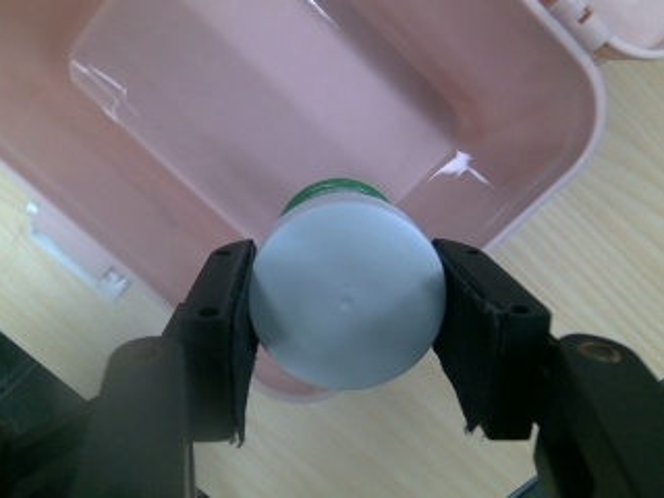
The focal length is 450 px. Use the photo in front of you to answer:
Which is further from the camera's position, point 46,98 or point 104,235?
point 46,98

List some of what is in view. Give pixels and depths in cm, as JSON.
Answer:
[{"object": "capped bottle", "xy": [347, 295], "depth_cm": 8.9}]

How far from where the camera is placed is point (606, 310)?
1.010 ft

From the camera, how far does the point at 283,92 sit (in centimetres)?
26.3

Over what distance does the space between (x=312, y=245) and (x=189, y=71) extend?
21.4 centimetres

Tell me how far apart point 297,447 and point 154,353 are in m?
0.29

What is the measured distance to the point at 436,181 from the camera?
10.72 inches

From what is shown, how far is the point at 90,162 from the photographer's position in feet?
0.66

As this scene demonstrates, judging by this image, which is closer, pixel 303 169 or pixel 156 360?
pixel 156 360

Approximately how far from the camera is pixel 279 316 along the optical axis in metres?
0.09

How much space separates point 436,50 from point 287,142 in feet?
0.32

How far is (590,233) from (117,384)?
0.998 feet

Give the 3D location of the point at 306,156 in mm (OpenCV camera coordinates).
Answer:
(-16, -56, 272)

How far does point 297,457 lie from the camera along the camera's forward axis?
32.5 cm

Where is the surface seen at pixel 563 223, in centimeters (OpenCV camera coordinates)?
(14.4, -1.6, 29.2)

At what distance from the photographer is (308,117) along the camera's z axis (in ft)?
0.88

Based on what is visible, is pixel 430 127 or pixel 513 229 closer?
pixel 513 229

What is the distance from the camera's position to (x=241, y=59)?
257 millimetres
